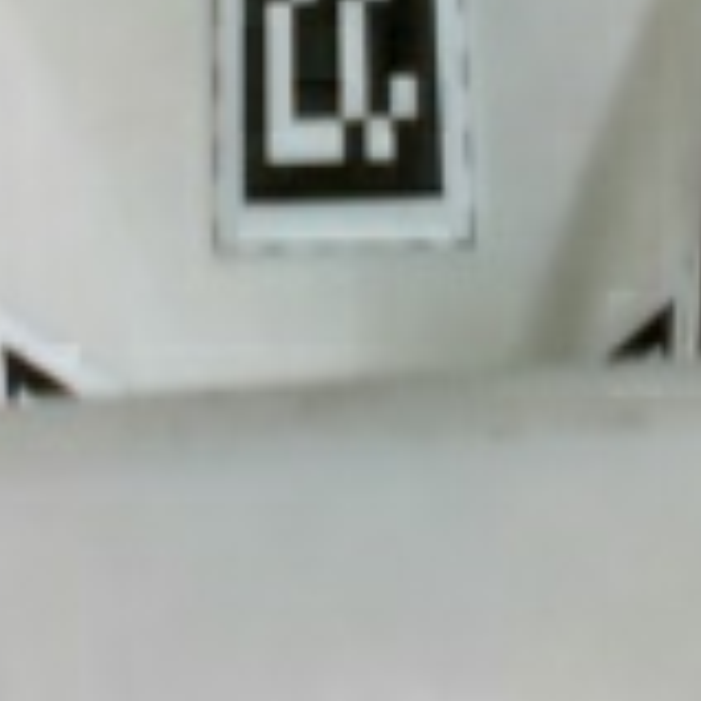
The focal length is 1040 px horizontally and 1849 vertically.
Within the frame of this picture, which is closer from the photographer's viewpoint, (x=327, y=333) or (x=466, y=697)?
(x=466, y=697)

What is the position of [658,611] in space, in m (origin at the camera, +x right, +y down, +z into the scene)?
(0.020, 0.010, 0.071)

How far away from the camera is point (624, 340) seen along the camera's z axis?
0.367 ft

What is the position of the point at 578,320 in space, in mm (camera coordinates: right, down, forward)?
(23, -2, 108)

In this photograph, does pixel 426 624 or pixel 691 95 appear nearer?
pixel 426 624

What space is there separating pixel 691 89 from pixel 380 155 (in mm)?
37

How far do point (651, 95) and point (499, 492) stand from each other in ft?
0.173

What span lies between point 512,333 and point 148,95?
0.039 m

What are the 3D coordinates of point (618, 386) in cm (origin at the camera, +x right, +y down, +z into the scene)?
(1.8, 0.1, 7.0)

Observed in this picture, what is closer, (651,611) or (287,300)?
(651,611)

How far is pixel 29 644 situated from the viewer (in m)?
0.058

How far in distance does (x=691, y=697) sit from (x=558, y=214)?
0.040 m

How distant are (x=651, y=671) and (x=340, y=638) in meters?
0.022

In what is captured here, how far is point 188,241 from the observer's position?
10.3cm

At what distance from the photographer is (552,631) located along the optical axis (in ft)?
0.233

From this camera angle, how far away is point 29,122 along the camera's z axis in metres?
0.107

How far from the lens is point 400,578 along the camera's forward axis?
69 mm

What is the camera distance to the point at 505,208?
0.105 metres

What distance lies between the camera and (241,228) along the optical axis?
102 millimetres

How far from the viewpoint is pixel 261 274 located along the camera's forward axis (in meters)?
0.102
